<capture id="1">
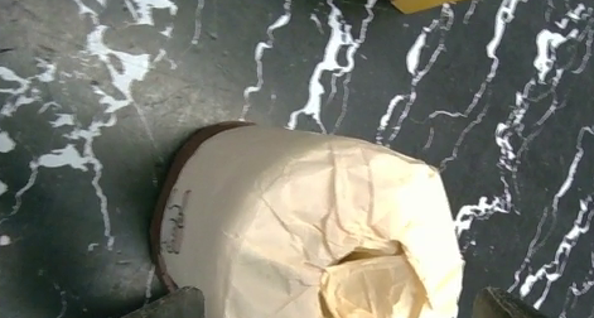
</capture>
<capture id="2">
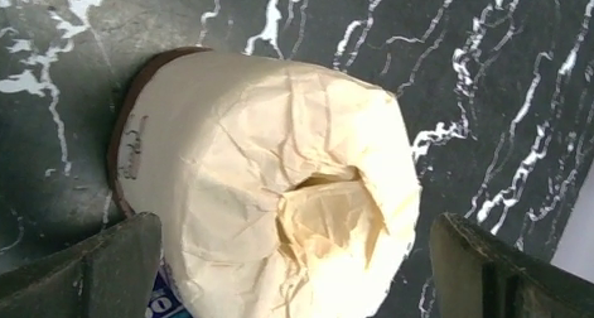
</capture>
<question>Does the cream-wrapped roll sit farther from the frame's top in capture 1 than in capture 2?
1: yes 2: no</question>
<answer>1</answer>
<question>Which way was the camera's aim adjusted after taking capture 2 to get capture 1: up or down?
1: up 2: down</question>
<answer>1</answer>
